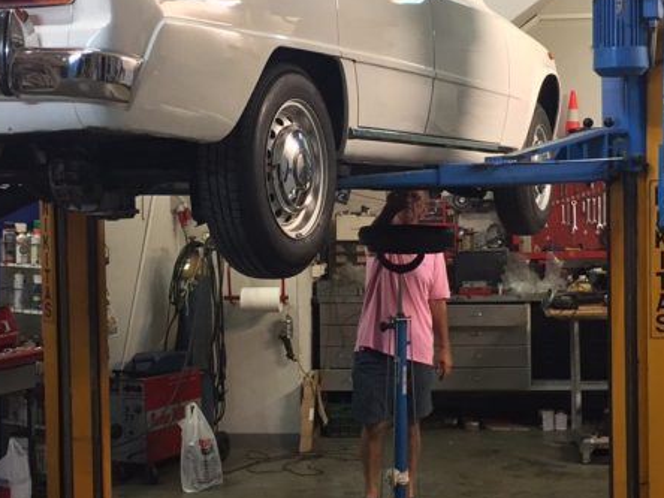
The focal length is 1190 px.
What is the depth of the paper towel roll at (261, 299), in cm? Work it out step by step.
Edge pixels: (238, 296), (284, 296)
Real size ≈ 31.3 cm
Size in pixels = 284 - 238 = 46 px
Distance = focal length × real size / size in pixels = 1190 × 31.3 / 46 = 809.7 cm
